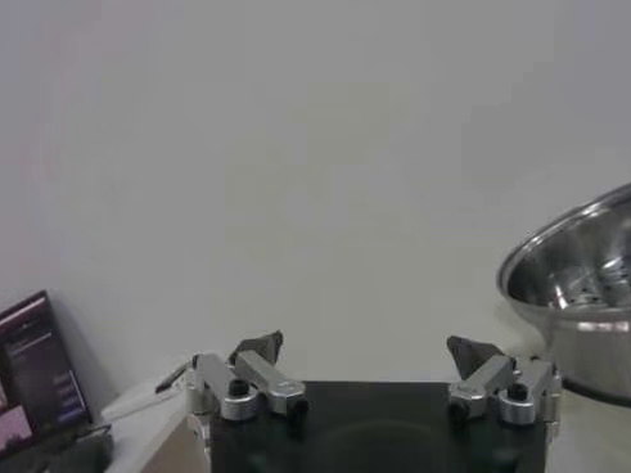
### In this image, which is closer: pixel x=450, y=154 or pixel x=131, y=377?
Pixel x=450, y=154.

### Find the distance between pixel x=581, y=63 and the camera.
22 inches.

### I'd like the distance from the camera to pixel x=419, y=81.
25 inches.

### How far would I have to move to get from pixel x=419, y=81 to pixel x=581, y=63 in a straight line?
9 inches.

